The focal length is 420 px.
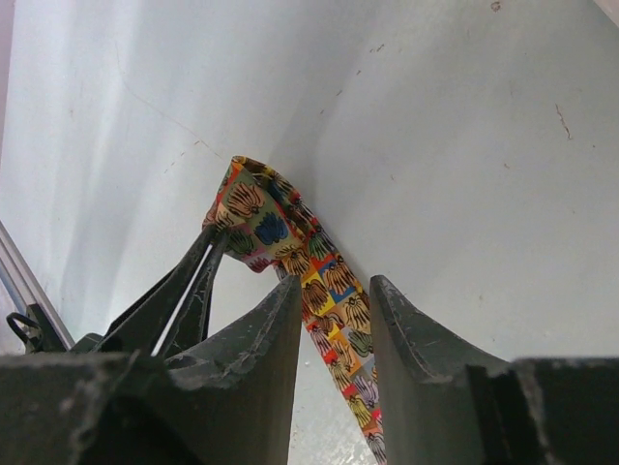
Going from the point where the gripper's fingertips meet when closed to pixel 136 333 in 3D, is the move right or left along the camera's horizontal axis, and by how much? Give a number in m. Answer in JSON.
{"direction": "left", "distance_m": 0.079}

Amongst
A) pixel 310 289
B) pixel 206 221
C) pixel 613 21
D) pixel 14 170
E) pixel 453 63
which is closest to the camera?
pixel 613 21

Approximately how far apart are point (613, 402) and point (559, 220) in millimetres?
157

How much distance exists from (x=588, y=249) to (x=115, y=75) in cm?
38.0

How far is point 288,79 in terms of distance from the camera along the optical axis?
24.8 cm

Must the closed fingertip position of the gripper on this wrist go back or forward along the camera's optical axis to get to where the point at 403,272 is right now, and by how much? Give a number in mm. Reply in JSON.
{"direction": "forward", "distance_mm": 64}

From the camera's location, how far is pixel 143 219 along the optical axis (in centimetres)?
36.8

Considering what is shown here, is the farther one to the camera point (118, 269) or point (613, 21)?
point (118, 269)

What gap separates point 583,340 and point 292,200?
0.517 feet

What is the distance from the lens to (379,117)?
213 millimetres

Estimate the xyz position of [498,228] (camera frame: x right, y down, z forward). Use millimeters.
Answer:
(84, -2, 180)

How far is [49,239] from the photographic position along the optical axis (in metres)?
0.503

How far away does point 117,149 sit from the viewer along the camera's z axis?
1.258 ft

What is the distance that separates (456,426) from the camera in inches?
1.93

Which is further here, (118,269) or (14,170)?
(14,170)

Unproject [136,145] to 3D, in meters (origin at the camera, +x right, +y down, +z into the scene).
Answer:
(-0.146, -0.073, 0.361)

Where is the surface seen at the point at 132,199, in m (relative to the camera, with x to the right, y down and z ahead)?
(-0.154, -0.029, 0.375)

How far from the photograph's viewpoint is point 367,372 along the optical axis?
0.219 m

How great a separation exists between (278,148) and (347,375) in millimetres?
141

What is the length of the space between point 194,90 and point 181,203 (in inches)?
3.36

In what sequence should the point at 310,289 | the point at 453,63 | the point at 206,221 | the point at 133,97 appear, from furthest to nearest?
the point at 133,97 > the point at 310,289 > the point at 206,221 > the point at 453,63

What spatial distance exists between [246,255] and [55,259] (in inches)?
14.55

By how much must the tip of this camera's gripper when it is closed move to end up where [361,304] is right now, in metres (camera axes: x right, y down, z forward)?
(0.019, 0.021, 0.074)

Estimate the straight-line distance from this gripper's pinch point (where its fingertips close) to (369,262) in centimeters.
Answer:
8.0

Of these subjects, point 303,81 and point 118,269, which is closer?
point 303,81

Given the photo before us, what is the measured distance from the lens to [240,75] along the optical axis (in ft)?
0.897

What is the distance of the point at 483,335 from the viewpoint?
190 millimetres
